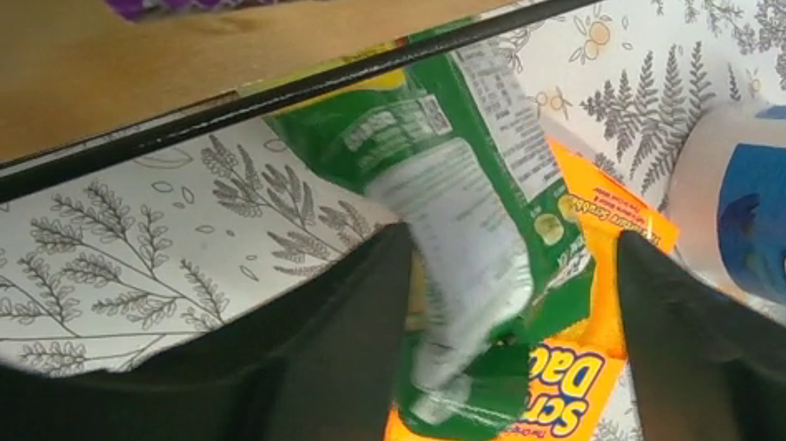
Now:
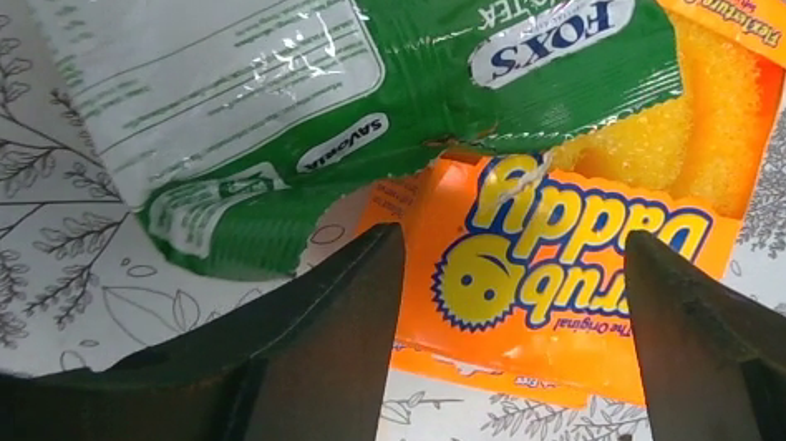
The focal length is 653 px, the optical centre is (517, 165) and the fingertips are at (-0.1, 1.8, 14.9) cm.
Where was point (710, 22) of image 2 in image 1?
[615, 232]
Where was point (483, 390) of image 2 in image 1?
out of view
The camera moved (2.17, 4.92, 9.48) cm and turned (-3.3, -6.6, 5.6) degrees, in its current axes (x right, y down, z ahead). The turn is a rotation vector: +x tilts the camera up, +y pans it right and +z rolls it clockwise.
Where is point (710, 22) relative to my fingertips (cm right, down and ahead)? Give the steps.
Same point in image 1: (615, 232)
Lens distortion: small
Corrected for the turn = (615, 232) rotated by (3.3, 6.6, -5.6) degrees = (697, 182)
Shift in y = 182 − 22 = 160 px
Pixels from centre = 182 − 165 = 17 px
Depth = (focal length × move down − pixels from centre × move ahead) / shift = (653 × 4.92 − 17 × 9.48) / 160 = (3212.76 − 161.16) / 160 = 3051.6 / 160 = 19.1 cm
Right of the camera = (x − centre x) × depth / focal length = (710 − 517) × 19.1 / 653 = 5.6 cm
Down from the camera = (y − centre y) × depth / focal length = (22 − 165) × 19.1 / 653 = -4.2 cm
From the fingertips = (right, down, depth) − fingertips = (5.6, -4.2, 19.1) − (-0.1, 1.8, 14.9) = (5.7, -6.0, 4.2) cm
Between the fingers? no
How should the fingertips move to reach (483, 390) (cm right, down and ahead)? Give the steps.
Same point in image 1: out of view, so can't triangulate
Depth by eye ≈ 21.8 cm
Right of the camera = (x − centre x) × depth / focal length = (483 − 517) × 21.8 / 653 = -1.1 cm
Down from the camera = (y − centre y) × depth / focal length = (390 − 165) × 21.8 / 653 = 7.5 cm
From the fingertips = (right, down, depth) − fingertips = (-1.1, 7.5, 21.8) − (-0.1, 1.8, 14.9) = (-1.0, 5.7, 6.9) cm
Between the fingers? no
